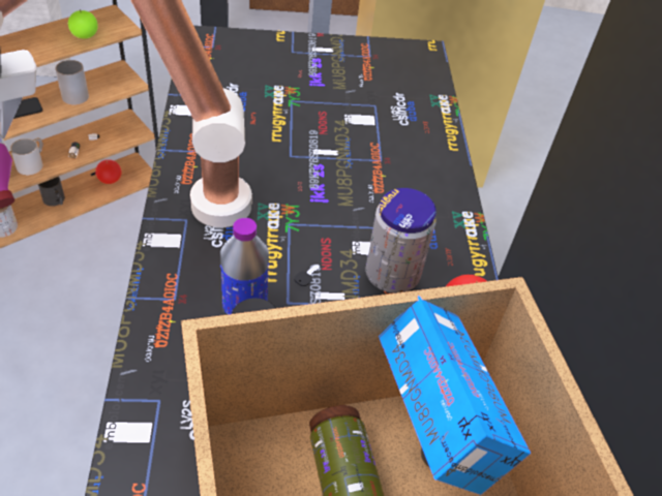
Camera distance of the jar located at 400,240? Round it. Spell it out.
=> One hundred two centimetres.
Tell me the distance from the viewpoint to the bottle located at 243,266. Round it. Spell it out.
=> Ninety-five centimetres.
What depth would a depth sensor at the camera report for the box located at 451,399? Round it. Spell it out.
=> Seventy-two centimetres.
How far off is the spot at 389,288 from whoever took this picture? Round it. Spell it out.
=> One hundred ten centimetres.
Give the depth of the spot at 168,84 relative to the camera. Round it. Spell it out.
=> Two hundred eighty-five centimetres.
What depth would a depth sensor at the camera report for the spot at 317,477? Round it. Spell it out.
=> Ninety centimetres.
The spot at 581,301 is further than the spot at 339,305 by how much? Round it. Spell it out.
=> Eighty-two centimetres.
